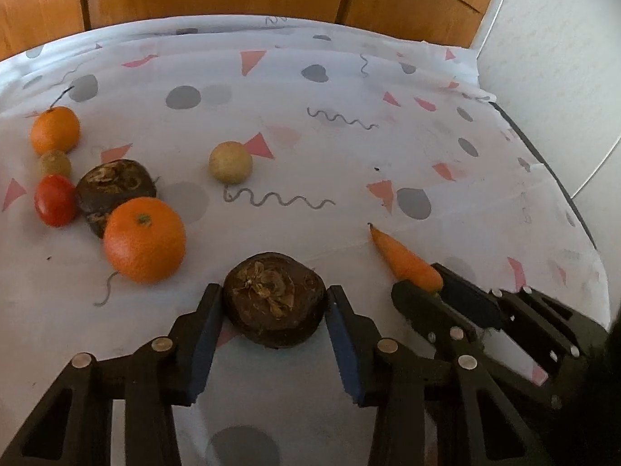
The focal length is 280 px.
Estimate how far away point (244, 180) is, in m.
0.169
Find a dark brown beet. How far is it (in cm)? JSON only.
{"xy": [276, 298], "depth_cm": 10.6}
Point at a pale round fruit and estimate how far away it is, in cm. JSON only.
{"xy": [231, 162], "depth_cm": 15.6}
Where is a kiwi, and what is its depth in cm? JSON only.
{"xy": [54, 163], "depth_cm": 12.8}
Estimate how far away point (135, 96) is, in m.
0.203
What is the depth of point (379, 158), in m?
0.205
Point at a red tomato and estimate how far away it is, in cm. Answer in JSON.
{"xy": [54, 200], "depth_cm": 11.5}
